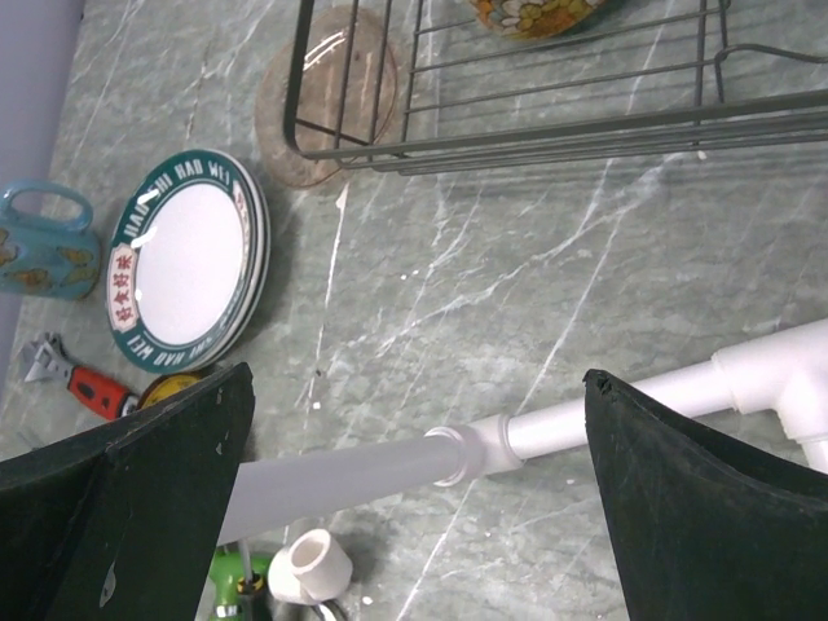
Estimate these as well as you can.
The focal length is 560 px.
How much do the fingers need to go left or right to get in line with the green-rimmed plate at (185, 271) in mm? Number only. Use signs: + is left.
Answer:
+225
